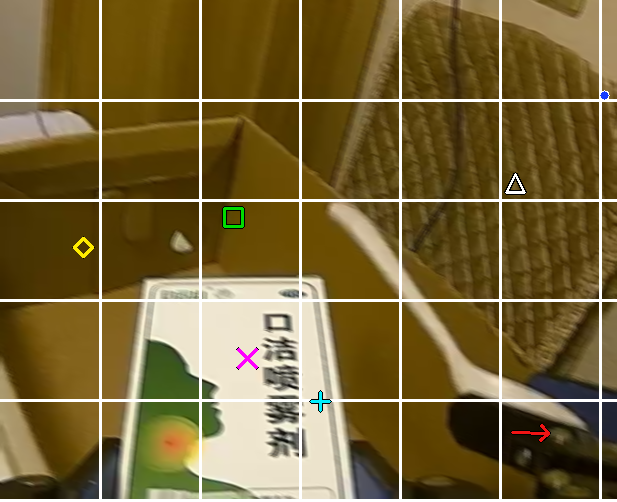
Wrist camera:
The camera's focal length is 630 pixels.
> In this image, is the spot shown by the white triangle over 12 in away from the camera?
Yep
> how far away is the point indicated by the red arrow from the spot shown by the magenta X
Approx. 3.5 in
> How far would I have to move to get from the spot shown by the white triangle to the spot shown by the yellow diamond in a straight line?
Approx. 20.2 in
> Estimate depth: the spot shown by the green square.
Approx. 18.4 in
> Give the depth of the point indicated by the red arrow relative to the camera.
Approx. 6.5 in
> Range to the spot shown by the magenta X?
Approx. 6.3 in
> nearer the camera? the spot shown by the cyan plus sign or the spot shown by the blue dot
The spot shown by the cyan plus sign
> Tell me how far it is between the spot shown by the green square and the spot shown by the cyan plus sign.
Approx. 12.9 in
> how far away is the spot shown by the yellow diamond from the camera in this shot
Approx. 16.1 in
